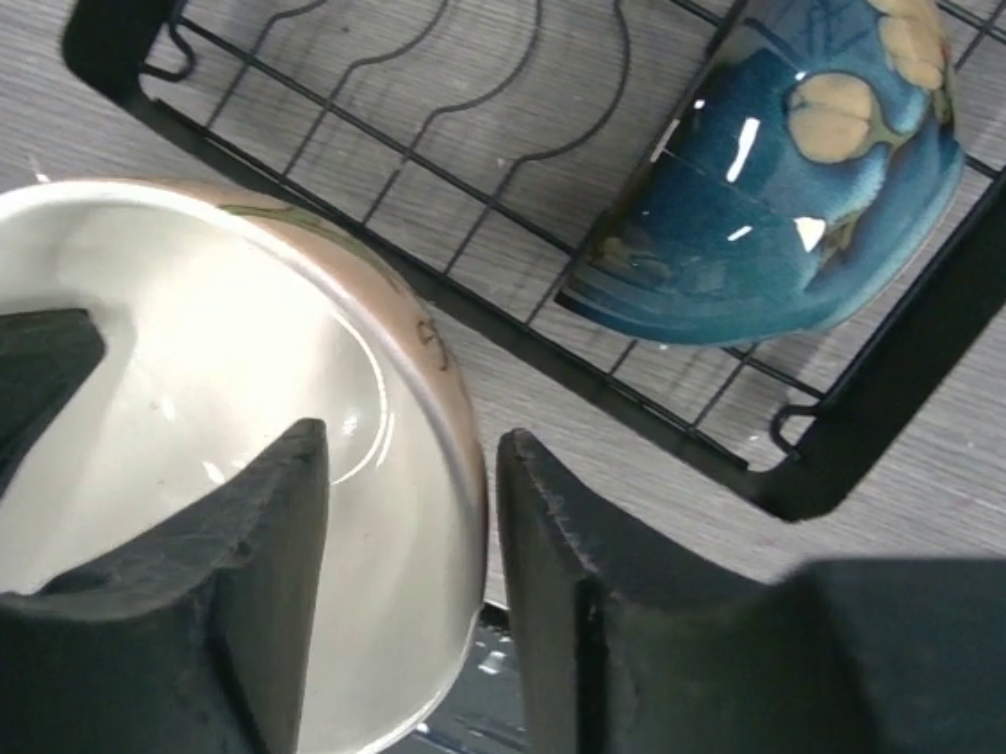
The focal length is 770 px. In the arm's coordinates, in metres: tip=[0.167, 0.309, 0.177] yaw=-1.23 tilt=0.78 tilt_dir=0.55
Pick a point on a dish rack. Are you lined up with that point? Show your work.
Dish rack: pixel (416, 70)
Going straight down, the gripper lands at: (422, 433)
Error right in the picture ≈ -0.033 m
Error up in the picture ≈ 0.110 m
Picture right, in the arm's axes = (cos(yaw), sin(yaw)) = (cos(-1.23), sin(-1.23)) = (0.334, -0.942)
Picture up, in the arm's axes = (-sin(yaw), cos(yaw)) = (0.942, 0.334)
Move = error right * picture right + error up * picture up = -0.033 * (0.334, -0.942) + 0.110 * (0.942, 0.334) = (0.093, 0.068) m
Goal = tip + move = (0.167, 0.309) + (0.093, 0.068) = (0.260, 0.377) m
Distance to move = sqrt(0.093^2 + 0.068^2) = 0.115 m
Lined up (within 0.02 m)? 0.115 >= 0.02, so no
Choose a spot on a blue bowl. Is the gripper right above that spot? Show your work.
Blue bowl: pixel (778, 209)
Going straight down, the gripper lands at: (422, 433)
Error right in the picture ≈ 0.073 m
Error up in the picture ≈ 0.047 m
Picture right, in the arm's axes = (cos(yaw), sin(yaw)) = (cos(-1.23), sin(-1.23)) = (0.334, -0.942)
Picture up, in the arm's axes = (-sin(yaw), cos(yaw)) = (0.942, 0.334)
Move = error right * picture right + error up * picture up = 0.073 * (0.334, -0.942) + 0.047 * (0.942, 0.334) = (0.069, -0.053) m
Goal = tip + move = (0.167, 0.309) + (0.069, -0.053) = (0.236, 0.256) m
Distance to move = sqrt(0.069^2 + (-0.053)^2) = 0.087 m
Lined up (within 0.02 m)? 0.087 >= 0.02, so no
